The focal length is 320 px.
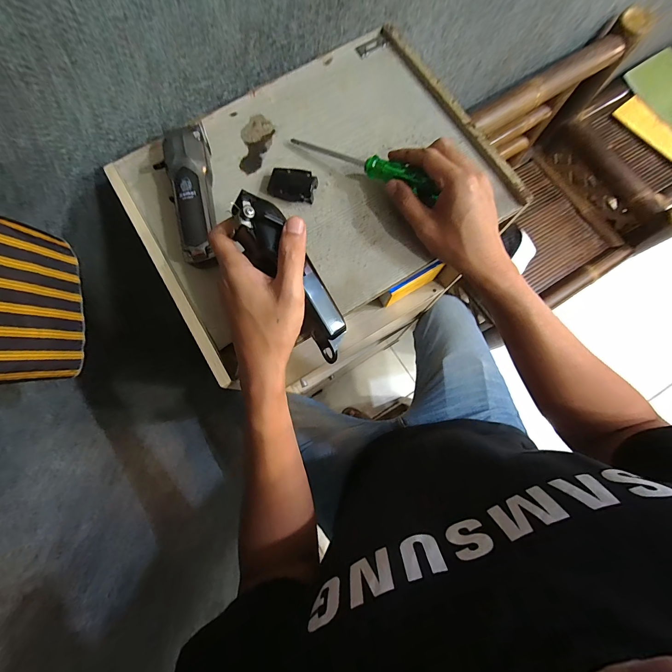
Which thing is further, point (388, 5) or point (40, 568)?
point (388, 5)

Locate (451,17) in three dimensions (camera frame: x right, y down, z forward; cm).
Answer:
(18.5, -51.0, 51.8)

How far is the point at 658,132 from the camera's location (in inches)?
41.20

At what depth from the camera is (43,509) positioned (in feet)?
1.154

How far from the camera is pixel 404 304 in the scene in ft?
2.112

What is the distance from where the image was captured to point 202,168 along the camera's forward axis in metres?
0.346

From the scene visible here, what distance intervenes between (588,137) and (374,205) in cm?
96.4

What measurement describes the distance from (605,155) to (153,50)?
1147mm

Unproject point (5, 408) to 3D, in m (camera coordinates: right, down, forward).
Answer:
(-0.390, 0.085, 0.382)

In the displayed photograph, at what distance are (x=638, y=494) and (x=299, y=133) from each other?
46.9 cm

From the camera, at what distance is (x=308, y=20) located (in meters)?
0.406

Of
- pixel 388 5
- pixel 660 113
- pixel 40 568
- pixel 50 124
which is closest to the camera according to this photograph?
pixel 40 568

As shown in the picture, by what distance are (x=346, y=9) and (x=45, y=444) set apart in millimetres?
672

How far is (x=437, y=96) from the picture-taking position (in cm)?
39.6

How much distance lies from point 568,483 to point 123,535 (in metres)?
0.510

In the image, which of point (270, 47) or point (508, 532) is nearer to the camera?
point (508, 532)

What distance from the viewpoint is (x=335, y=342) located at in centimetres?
31.8

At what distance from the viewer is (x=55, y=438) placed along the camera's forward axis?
41.6 centimetres

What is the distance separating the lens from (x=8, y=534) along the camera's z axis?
30.8cm

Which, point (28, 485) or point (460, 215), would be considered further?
point (28, 485)

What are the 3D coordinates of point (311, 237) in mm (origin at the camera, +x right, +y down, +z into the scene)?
(-28, -112, 369)

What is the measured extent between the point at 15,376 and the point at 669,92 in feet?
5.949

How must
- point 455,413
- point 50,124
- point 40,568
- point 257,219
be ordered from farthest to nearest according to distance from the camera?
point 455,413, point 50,124, point 40,568, point 257,219
